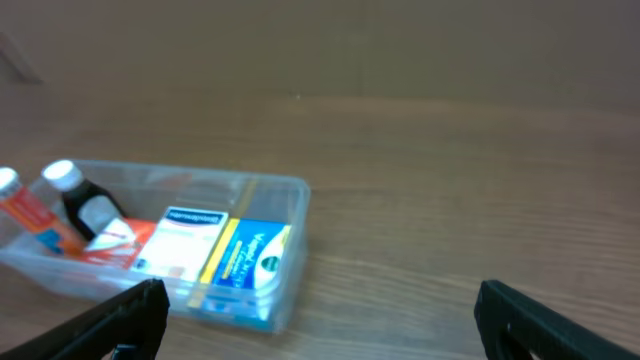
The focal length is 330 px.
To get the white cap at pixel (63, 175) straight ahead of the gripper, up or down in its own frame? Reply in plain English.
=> In the gripper's own frame, pointing straight at the white cap at pixel (63, 175) requires the gripper to move down.
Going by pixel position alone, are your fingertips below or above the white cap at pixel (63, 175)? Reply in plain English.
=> The fingertips appear below the white cap at pixel (63, 175) in the picture.
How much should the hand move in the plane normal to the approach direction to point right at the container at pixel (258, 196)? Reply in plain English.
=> It's 2.6 inches left and 3.8 inches down in the gripper's frame.
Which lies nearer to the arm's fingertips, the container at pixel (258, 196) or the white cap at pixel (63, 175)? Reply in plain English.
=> My pick is the container.
